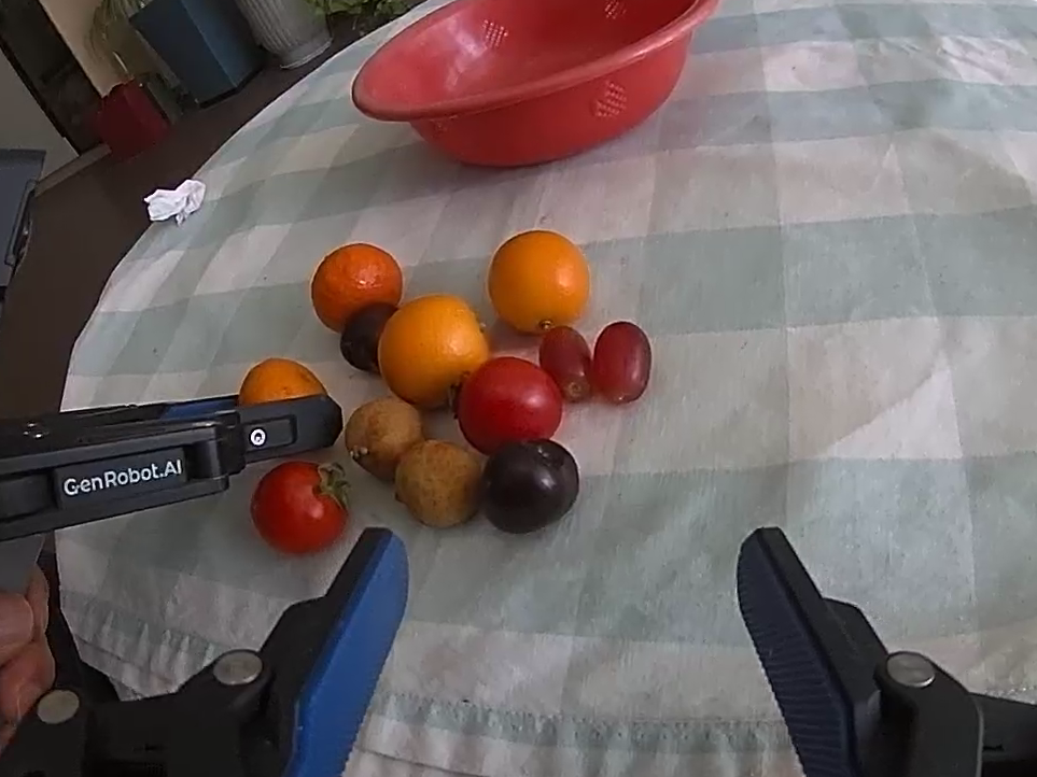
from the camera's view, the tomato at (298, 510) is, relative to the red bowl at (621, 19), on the left.
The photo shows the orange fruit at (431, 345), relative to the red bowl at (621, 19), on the left.
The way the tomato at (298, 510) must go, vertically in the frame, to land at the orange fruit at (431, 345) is up.
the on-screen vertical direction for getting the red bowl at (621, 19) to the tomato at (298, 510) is down
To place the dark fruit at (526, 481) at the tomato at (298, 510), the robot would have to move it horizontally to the left in the image.
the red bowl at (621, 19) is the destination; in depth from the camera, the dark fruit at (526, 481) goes farther
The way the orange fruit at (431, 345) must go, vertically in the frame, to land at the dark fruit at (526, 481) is down.
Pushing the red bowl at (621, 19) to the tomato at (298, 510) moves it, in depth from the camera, closer
